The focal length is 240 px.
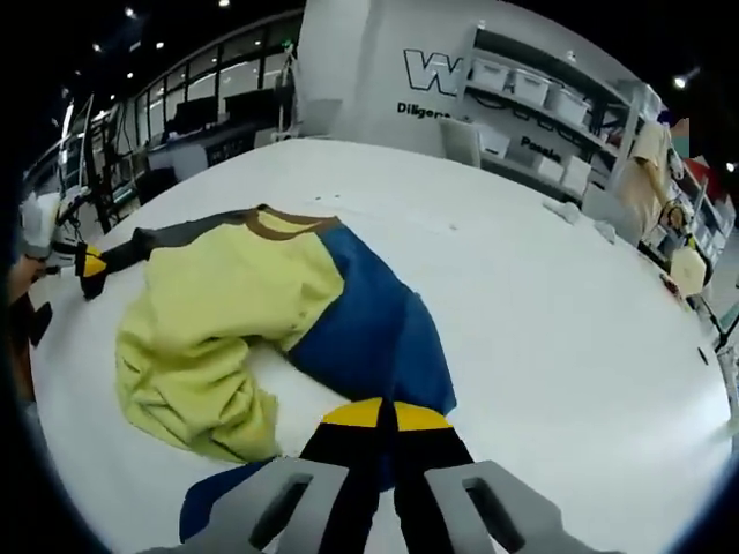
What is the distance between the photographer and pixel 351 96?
1.710 metres

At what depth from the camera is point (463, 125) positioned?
84.4 centimetres

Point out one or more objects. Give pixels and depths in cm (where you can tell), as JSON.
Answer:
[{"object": "collar", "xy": [277, 221], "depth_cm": 30.6}, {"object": "blue sleeve", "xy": [370, 334]}, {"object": "table", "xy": [554, 346], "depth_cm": 21.3}, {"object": "grey sleeve", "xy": [174, 234]}]

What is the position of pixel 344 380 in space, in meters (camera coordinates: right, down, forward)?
(-0.026, 0.060, 0.152)

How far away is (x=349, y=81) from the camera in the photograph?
1.610 m

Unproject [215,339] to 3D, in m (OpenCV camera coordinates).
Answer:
(-0.115, 0.035, 0.136)

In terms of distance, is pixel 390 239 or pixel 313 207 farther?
pixel 313 207

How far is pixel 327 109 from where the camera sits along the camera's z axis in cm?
162.8

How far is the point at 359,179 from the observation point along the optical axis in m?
0.485

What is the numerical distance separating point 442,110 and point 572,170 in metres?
1.332

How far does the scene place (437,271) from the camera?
27.8cm

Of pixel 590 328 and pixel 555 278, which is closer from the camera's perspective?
pixel 590 328

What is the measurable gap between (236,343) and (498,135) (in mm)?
2264

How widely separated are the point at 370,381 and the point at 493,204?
1.668 ft

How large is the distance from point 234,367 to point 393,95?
8.611 feet

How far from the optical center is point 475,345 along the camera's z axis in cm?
20.6

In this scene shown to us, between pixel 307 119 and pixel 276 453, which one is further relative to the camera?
pixel 307 119

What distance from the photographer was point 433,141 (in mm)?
2087
